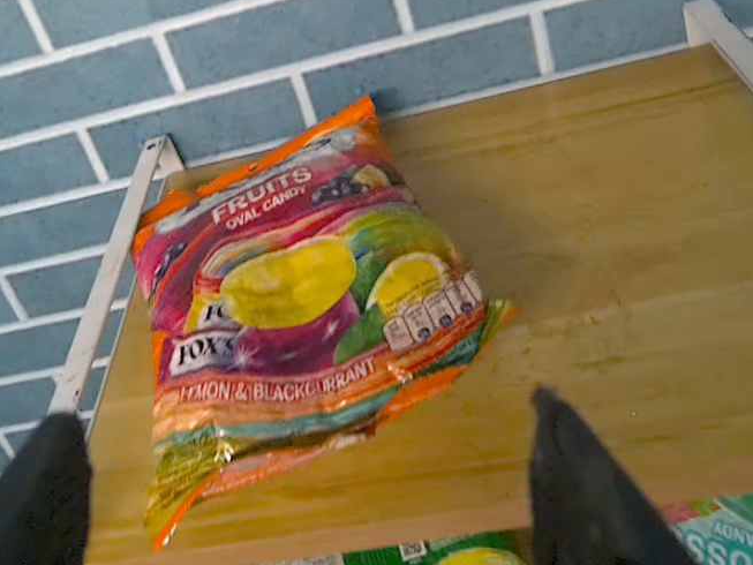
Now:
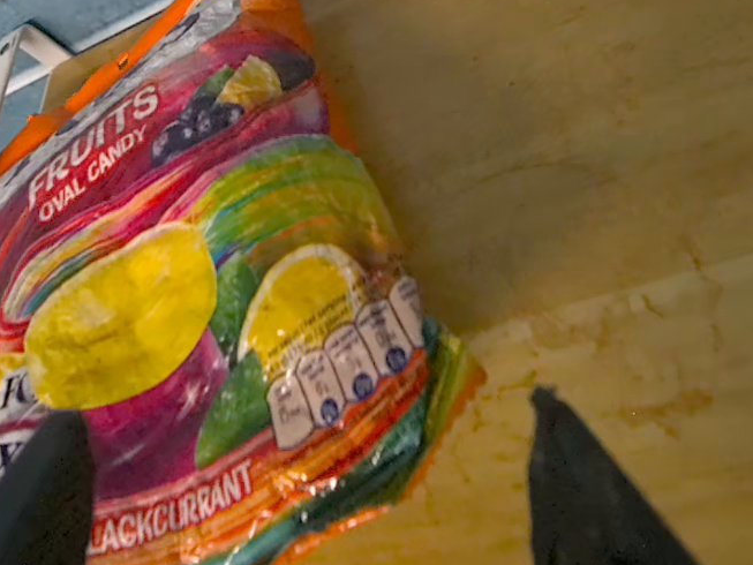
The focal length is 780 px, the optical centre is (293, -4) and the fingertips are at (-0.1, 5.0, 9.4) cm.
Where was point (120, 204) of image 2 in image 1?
[287, 224]
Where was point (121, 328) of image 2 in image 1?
[283, 291]
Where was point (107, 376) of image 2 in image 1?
[275, 314]
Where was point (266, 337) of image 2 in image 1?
[386, 296]
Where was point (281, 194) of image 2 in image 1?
[399, 226]
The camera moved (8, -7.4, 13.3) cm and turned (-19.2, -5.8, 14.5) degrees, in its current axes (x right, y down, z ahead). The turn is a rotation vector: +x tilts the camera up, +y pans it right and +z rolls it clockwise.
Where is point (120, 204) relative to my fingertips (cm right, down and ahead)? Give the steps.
Same point in image 1: (287, 224)
Lens distortion: small
Corrected for the turn = (287, 224) rotated by (19.2, 5.8, -14.5) degrees = (388, -56)
Parallax in x = 388 - 120 = 268 px
Pixels from centre = 388 - 293 = 95 px
Depth = (focal length · move right - pixels from centre · move ahead) / parallax = (780 · 8 - 95 · 13.3) / 268 = (6240 - 1263.5) / 268 = 4976.5 / 268 = 18.6 cm
Right of the camera ≈ -4.1 cm
Down from the camera ≈ 4.6 cm
From the fingertips = (right, down, depth) - fingertips = (-4.1, 4.6, 18.6) - (-0.1, 5.0, 9.4) = (-4.0, -0.4, 9.2) cm
Between the fingers? no
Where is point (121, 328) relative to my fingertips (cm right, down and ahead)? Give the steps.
Same point in image 1: (283, 291)
Lens distortion: small
Corrected for the turn = (283, 291) rotated by (19.2, 5.8, -14.5) degrees = (398, 4)
Parallax in y = 4 - 328 = -324 px
Pixels from centre = 4 - (-4) = 8 px
Depth = (focal length · move down - pixels from centre · move ahead) / parallax = (780 · (-7.4) - 8 · 13.3) / (-324) = (-5772 - 106.4) / (-324) = -5878.4 / (-324) = 18.1 cm
Right of the camera ≈ -4.0 cm
Down from the camera ≈ 7.2 cm
From the fingertips = (right, down, depth) - fingertips = (-4.0, 7.2, 18.1) - (-0.1, 5.0, 9.4) = (-3.9, 2.2, 8.7) cm
Between the fingers? no
